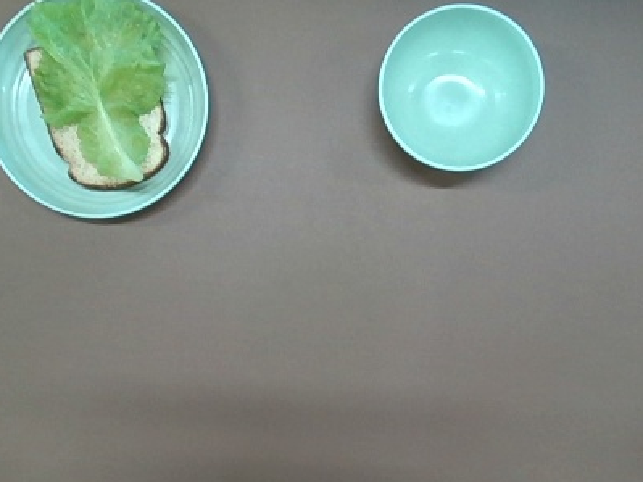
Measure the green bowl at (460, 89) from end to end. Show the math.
Actual size: about 13.3 cm
Endpoints: (461, 4), (461, 171)
Apparent size = 171 - 4 = 167 px
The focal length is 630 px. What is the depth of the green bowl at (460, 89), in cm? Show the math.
Depth = focal length * actual size / apparent size = 630 * 13.3 / 167 = 50.2 cm
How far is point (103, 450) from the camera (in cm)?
58.9
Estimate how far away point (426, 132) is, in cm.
54.9
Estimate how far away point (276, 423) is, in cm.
58.4
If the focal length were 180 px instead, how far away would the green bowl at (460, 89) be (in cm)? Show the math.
Depth = focal length * actual size / apparent size = 180 * 13.3 / 167 = 14.3 cm
